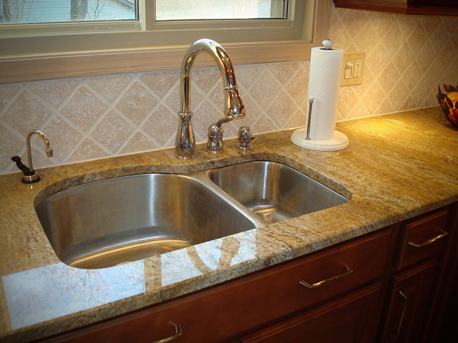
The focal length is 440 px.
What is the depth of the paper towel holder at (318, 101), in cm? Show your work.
Edges: (324, 40), (323, 151)
Actual span ≈ 36.7 cm
Span in the image = √((324 - 323)² + (151 - 40)²) = 111 px
Distance from the camera = focal length · actual span / span in the image = 440 · 36.7 / 111 = 145.5 cm
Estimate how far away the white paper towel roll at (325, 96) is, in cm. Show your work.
Edges: (328, 40), (319, 140)
Actual span ≈ 32.5 cm
Span in the image = √((328 - 319)² + (140 - 40)²) = 100 px
Distance from the camera = focal length · actual span / span in the image = 440 · 32.5 / 100 = 143.0 cm
